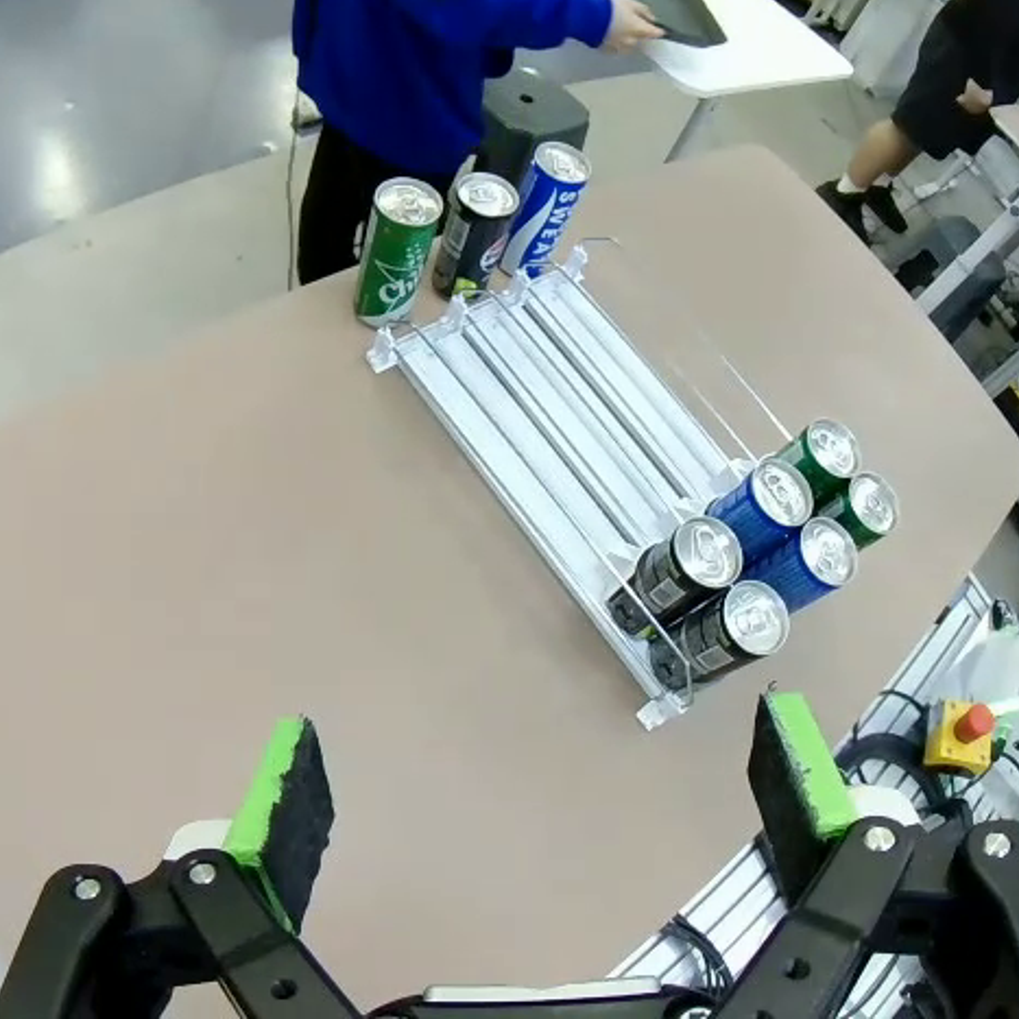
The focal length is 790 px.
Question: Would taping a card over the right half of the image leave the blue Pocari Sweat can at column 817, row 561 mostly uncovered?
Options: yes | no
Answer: no

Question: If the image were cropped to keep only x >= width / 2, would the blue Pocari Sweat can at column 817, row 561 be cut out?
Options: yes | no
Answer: no

